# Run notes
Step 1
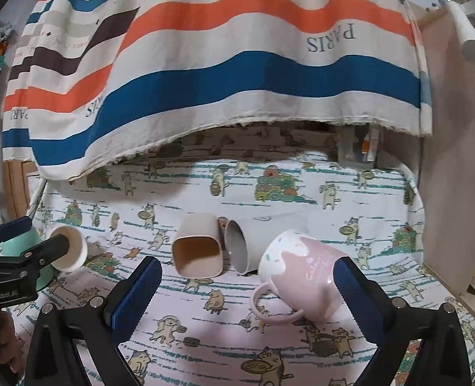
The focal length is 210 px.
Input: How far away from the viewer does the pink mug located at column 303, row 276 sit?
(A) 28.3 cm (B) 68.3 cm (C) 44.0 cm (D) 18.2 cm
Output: D
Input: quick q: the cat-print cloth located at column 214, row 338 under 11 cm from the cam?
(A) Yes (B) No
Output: B
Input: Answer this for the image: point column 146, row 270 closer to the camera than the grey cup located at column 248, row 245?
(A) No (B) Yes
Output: B
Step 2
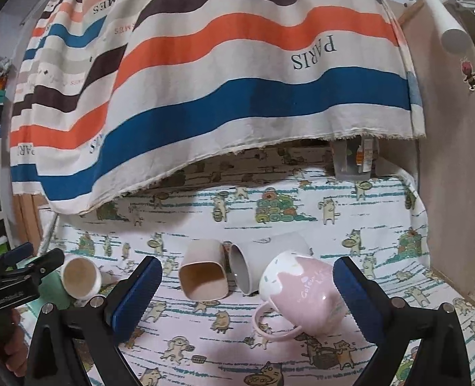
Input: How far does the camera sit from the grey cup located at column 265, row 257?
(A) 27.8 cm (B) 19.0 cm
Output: A
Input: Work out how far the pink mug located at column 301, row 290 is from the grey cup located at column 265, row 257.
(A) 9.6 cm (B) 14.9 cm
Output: A
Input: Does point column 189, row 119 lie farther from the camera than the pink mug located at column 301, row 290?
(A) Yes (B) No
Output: A
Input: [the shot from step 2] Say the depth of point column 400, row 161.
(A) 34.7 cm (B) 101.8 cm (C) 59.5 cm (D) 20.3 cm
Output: A
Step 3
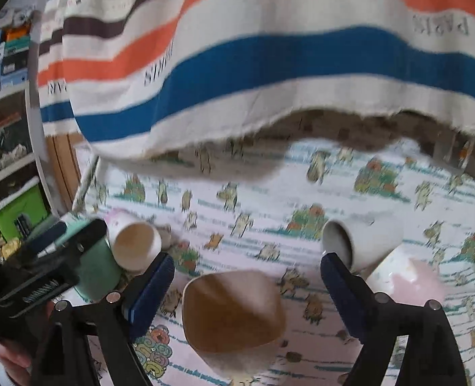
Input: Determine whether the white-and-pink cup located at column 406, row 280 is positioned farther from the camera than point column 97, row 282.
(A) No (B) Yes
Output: A
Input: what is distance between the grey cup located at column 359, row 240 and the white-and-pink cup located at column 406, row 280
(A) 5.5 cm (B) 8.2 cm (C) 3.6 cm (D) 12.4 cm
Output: B
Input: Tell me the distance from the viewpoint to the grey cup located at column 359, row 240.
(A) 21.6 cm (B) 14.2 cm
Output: A
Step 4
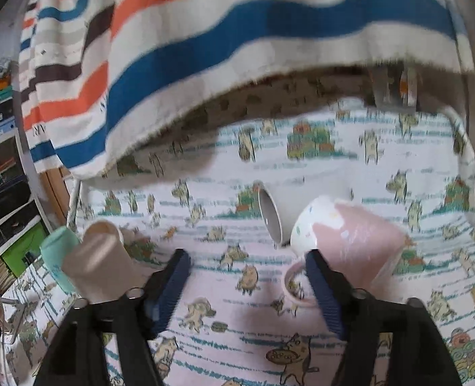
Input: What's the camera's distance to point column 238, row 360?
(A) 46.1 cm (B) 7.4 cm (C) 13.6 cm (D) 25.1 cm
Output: C
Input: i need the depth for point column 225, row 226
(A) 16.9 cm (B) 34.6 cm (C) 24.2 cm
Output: B
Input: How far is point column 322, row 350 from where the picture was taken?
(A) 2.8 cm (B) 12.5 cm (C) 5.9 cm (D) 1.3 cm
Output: B
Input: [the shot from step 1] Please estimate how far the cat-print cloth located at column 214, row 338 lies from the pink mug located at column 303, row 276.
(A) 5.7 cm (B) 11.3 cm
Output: B
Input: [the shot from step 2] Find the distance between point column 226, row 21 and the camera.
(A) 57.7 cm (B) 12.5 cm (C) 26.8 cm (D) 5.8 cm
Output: C
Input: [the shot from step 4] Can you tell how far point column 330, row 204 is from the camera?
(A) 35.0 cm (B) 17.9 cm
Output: B
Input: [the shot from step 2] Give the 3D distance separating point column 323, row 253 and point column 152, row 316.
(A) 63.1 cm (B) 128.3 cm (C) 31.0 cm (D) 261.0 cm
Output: C
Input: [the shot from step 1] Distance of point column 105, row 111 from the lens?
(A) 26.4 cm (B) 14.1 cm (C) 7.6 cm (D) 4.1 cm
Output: A
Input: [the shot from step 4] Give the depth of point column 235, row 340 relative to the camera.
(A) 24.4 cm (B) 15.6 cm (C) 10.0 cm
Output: B
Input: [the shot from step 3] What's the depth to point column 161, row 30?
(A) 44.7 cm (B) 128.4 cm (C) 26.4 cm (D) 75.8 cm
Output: C
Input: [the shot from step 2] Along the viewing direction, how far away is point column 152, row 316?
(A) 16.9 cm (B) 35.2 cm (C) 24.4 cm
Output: C
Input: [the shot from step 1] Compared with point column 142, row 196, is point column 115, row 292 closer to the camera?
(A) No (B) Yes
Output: B
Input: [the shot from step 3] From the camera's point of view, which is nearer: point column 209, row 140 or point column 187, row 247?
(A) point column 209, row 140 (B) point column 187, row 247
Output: A
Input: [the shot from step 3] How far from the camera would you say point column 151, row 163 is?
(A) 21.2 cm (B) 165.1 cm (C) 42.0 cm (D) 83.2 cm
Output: C
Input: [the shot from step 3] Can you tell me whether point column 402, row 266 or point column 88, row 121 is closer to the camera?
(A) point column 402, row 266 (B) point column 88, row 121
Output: A
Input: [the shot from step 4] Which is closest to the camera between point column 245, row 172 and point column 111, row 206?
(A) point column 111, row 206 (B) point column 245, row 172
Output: B
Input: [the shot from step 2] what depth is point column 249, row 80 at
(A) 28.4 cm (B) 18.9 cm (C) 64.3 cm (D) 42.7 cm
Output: A
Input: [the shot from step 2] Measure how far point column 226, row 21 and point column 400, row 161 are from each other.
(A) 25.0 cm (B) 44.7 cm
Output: B
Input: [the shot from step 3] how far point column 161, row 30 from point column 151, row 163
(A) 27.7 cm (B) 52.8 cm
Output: A
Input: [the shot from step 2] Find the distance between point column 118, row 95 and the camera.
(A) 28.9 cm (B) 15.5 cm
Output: A
